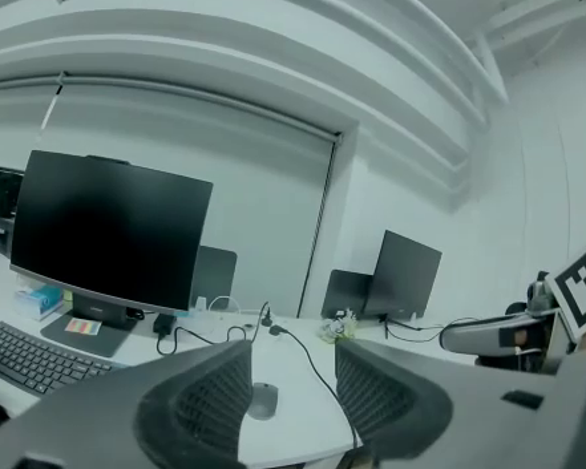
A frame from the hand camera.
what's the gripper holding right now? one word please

nothing

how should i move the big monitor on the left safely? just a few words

unplug it, then lift with both hands

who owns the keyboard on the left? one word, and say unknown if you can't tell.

unknown

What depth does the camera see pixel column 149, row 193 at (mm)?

About 390 mm

